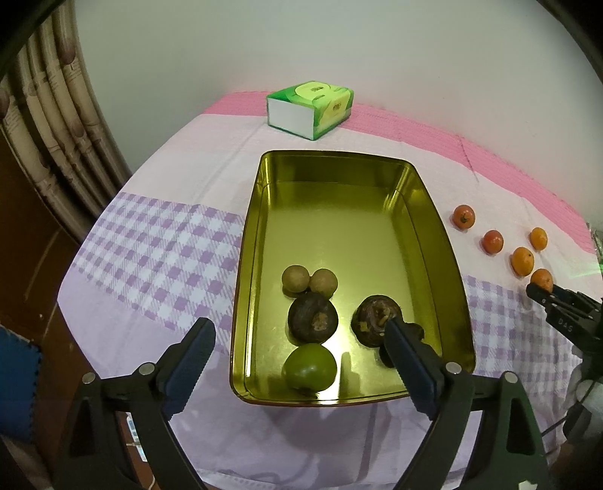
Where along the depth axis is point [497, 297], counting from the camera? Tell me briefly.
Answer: I'd say 198 mm.
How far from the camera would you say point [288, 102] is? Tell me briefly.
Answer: Maybe 296 mm.
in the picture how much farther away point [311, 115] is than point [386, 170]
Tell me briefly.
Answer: 49 mm.
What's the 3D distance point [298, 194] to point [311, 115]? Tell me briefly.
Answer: Around 140 mm, point to point.
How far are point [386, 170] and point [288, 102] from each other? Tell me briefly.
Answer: Somewhere around 184 mm.
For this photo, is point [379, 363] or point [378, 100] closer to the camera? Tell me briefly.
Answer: Should be point [379, 363].
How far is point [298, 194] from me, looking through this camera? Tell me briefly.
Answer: 261 mm, roughly.
